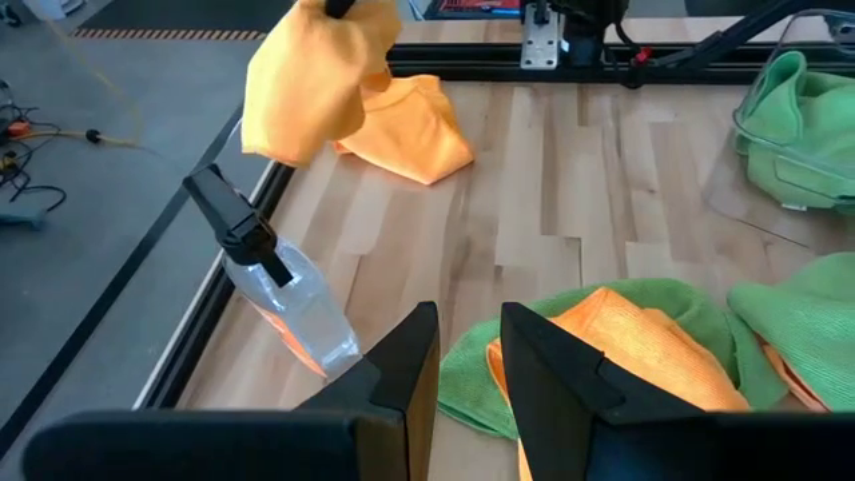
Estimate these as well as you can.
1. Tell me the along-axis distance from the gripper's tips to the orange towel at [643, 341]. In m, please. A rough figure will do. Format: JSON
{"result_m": 0.17}
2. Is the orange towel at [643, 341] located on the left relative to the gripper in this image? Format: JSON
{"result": false}
